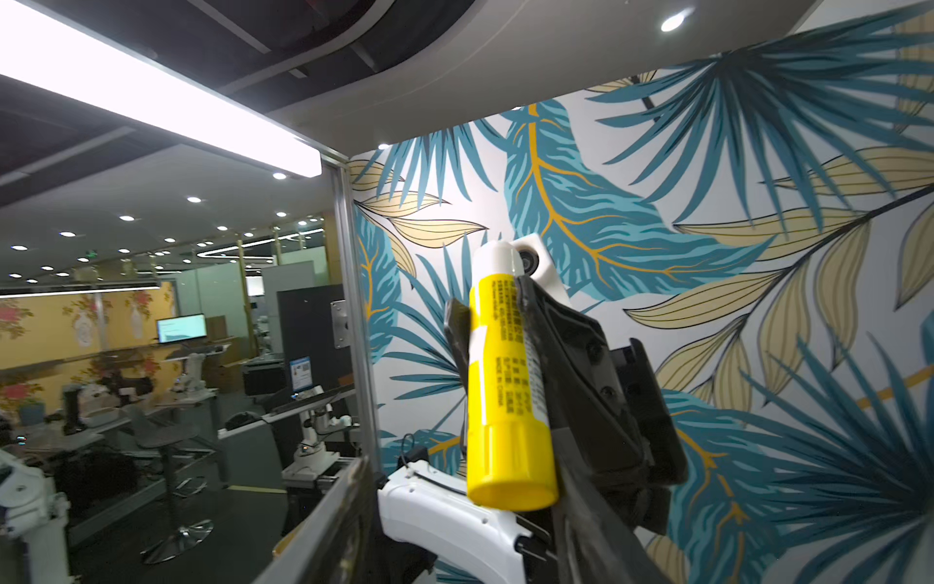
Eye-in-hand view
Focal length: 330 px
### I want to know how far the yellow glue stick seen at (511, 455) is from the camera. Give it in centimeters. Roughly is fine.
The depth is 8 cm.

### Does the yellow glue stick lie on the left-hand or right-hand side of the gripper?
Confirmed: right.

